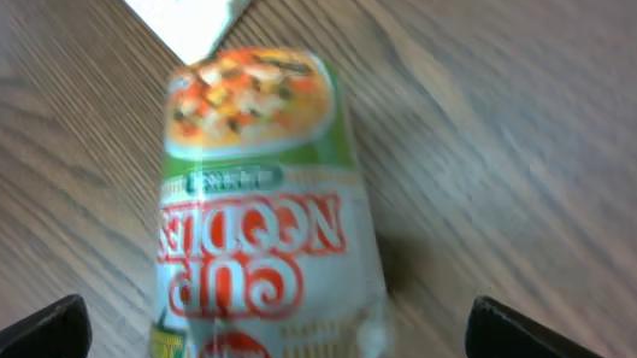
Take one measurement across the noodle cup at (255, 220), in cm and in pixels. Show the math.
Physical size ≈ 6.8 cm
Edge pixels: (159, 220), (371, 220)
Apparent size = 371 - 159 = 212 px
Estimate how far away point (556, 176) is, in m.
0.166
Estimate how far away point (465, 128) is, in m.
0.174
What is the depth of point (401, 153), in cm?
18.0
